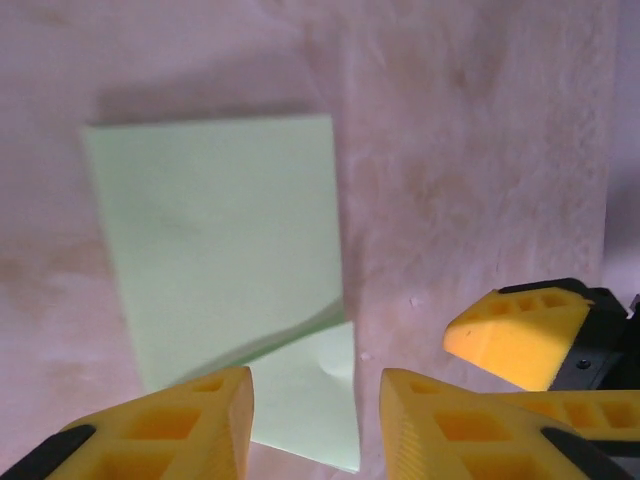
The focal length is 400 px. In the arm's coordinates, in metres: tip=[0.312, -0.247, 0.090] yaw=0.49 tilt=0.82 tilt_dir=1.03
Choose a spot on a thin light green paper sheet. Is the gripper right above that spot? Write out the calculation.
Thin light green paper sheet: at (218, 210)
Spot straight below the gripper: (180, 321)
Error right in the picture ≈ 0.016 m
Error up in the picture ≈ 0.043 m
Picture right, in the arm's axes = (cos(yaw), sin(yaw)) = (cos(0.49), sin(0.49)) = (0.882, 0.471)
Picture up, in the arm's axes = (-sin(yaw), cos(yaw)) = (-0.471, 0.882)
Move = error right · picture right + error up · picture up = 0.016 · (0.882, 0.471) + 0.043 · (-0.471, 0.882) = (-0.006, 0.045) m
Target = tip + move = (0.312, -0.247) + (-0.006, 0.045) = (0.306, -0.202) m
Length of the move = √((-0.006)² + 0.045²) = 0.045 m
Lined up (within 0.02 m)? 0.045 ≥ 0.02, so no
